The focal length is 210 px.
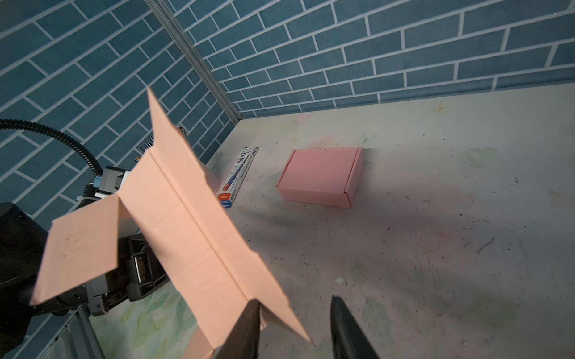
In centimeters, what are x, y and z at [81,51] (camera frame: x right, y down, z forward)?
(-50.6, -29.3, 54.0)

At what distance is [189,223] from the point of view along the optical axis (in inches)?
4.41

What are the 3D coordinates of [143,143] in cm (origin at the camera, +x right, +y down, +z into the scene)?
(-43.7, -10.1, 65.0)

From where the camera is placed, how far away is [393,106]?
0.486 meters

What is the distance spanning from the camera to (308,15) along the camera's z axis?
481mm

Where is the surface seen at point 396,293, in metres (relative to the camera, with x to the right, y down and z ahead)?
(0.143, 0.140, 0.265)

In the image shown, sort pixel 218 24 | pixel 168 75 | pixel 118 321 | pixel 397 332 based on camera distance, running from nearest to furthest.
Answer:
1. pixel 397 332
2. pixel 118 321
3. pixel 218 24
4. pixel 168 75

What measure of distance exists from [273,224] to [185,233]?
0.322 meters

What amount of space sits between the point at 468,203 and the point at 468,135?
132 mm

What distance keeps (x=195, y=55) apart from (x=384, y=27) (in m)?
0.600

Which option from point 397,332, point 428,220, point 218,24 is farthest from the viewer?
point 218,24

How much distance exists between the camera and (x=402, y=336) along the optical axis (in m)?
0.236

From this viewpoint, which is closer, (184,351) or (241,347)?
(241,347)

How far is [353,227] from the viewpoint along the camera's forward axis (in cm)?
34.8

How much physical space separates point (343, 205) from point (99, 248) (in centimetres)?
33.0

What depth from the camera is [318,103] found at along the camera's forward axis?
2.147 feet

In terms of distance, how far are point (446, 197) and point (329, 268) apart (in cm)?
20.5

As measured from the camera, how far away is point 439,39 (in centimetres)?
40.2

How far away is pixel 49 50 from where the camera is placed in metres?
0.501

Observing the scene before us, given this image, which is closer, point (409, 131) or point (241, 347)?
point (241, 347)

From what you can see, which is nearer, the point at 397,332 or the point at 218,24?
the point at 397,332

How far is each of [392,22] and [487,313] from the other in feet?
1.537

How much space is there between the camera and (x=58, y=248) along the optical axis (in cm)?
12.1
